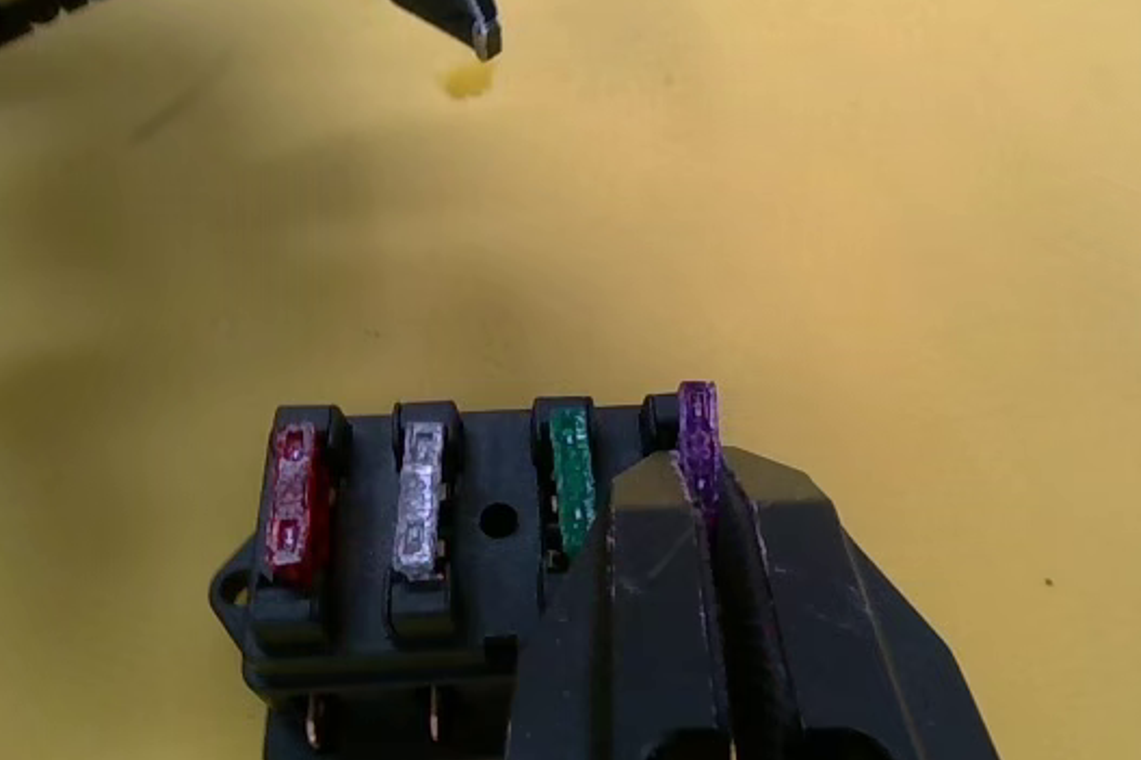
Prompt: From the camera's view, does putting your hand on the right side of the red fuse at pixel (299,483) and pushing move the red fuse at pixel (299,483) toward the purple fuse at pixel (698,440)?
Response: no

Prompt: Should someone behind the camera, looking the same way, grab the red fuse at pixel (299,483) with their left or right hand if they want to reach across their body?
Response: right

